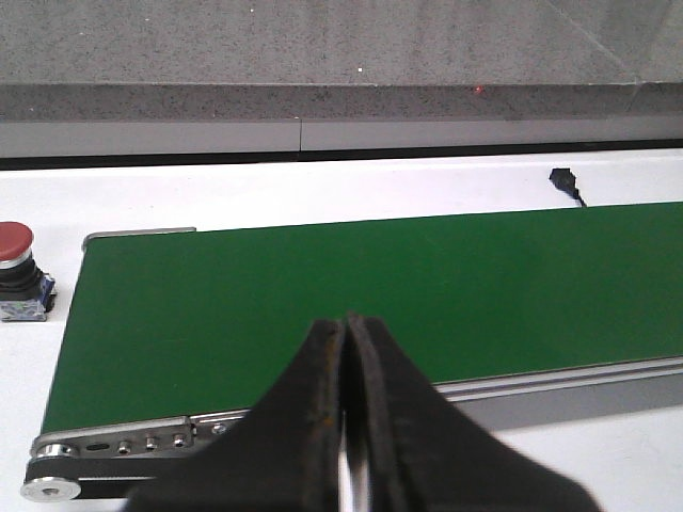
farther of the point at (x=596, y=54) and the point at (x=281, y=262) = The point at (x=596, y=54).
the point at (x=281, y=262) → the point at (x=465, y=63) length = 34.5cm.
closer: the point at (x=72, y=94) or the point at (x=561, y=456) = The point at (x=561, y=456).
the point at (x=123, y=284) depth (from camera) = 35.6cm.
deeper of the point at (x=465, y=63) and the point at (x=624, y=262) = The point at (x=465, y=63).
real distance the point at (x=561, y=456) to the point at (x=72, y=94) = 51.0cm.
